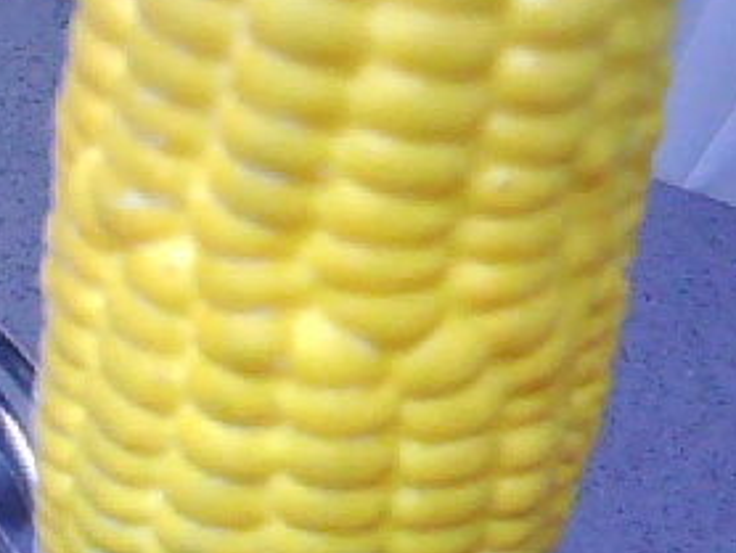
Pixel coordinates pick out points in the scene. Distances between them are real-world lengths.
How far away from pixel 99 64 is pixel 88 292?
0.017m

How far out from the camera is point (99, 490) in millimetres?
98

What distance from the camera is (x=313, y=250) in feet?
0.287

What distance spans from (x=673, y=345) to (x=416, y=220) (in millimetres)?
519

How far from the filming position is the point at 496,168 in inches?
3.38

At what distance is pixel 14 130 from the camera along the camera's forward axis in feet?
1.917

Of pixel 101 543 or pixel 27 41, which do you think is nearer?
pixel 101 543

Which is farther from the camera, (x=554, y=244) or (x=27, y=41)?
(x=27, y=41)

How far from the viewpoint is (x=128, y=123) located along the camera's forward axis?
0.290ft

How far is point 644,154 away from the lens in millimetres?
96

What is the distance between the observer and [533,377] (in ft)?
0.312

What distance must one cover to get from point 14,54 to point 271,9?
56.6 cm

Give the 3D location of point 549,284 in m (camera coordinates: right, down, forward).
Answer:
(0.013, 0.001, 0.093)

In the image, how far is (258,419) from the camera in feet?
0.299

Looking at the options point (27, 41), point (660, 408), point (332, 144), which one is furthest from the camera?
point (27, 41)

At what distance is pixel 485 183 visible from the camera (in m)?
0.086

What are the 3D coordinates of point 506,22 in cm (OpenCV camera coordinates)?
(0.8, -1.5, 8.2)

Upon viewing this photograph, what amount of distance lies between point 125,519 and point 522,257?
0.035m

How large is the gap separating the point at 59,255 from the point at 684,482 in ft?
1.557

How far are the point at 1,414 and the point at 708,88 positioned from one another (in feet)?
1.451

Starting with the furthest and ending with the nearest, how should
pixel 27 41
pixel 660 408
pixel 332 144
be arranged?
pixel 27 41, pixel 660 408, pixel 332 144

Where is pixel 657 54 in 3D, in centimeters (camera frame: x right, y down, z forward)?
(2.0, -1.5, 9.2)

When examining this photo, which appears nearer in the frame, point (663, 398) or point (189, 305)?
point (189, 305)
